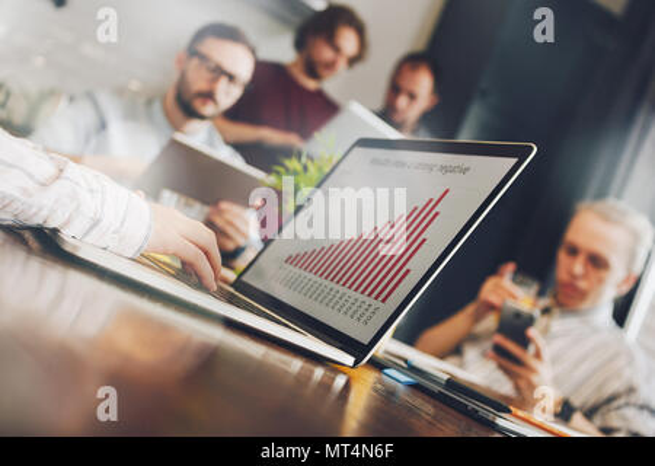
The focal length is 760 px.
Compare the laptop keyboard at 217,293 with the man with glasses at 159,117: which one is closer to the camera? Tell me briefly.
That's the laptop keyboard.
From the black eyeglasses at 219,70, how far is the laptop at 360,257? Tell me briefly.
About 76.4 centimeters apart.
what length is the laptop at 360,257
Tell me briefly.
37.8 centimeters or so.
What's the biggest dimension of the black eyeglasses? Tell me briefly.
Around 12.7 centimeters long.
which is nearer, the black eyeglasses or the laptop at 360,257
Tell me briefly.
That would be the laptop.
